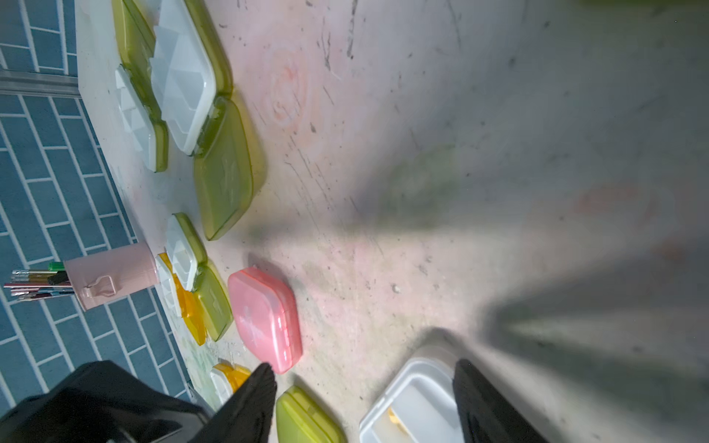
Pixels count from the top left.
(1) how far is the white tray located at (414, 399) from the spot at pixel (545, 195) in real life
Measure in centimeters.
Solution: 10.2 cm
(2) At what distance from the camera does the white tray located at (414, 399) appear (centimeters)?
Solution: 12.0 cm
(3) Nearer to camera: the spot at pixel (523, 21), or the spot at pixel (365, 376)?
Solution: the spot at pixel (523, 21)
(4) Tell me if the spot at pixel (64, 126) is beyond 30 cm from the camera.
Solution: yep
